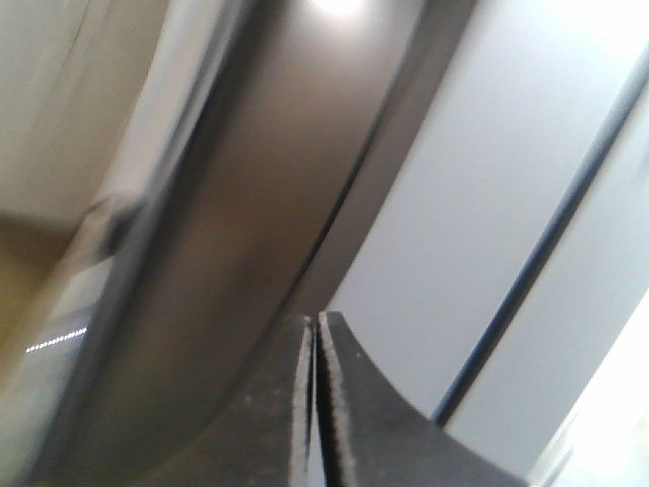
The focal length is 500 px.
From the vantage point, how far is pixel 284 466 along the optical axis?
2.47 inches

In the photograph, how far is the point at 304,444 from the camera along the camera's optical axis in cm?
6.9

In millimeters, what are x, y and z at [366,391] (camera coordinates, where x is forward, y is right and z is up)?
(84, 10, -28)

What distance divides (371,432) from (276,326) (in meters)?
0.75

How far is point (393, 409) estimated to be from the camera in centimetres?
7.8

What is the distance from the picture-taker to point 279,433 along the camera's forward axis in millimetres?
71

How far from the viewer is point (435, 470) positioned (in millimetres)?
61

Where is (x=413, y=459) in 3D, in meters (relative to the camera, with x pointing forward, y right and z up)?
(0.064, 0.013, -0.030)

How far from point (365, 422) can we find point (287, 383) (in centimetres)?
1.7

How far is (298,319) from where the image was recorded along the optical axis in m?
0.12

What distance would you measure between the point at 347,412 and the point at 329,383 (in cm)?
1.5

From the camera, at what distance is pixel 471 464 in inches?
2.50

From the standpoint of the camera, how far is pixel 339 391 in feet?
0.27

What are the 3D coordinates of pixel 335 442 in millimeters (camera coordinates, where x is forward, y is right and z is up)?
(74, 4, -32)

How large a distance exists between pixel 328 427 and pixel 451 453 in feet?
0.08

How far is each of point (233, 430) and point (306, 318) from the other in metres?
0.06

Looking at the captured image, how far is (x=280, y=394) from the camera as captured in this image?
0.08 m
